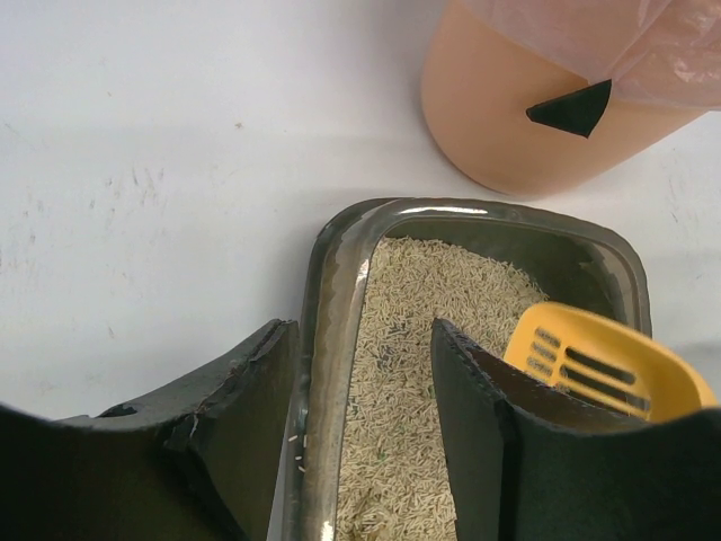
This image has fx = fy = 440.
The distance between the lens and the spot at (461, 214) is 289 millimeters.
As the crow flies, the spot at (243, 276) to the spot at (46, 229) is 151 millimeters.
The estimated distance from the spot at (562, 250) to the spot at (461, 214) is 123 millimeters.
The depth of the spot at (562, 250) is 360 millimeters.
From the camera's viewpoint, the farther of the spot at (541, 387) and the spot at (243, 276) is the spot at (243, 276).
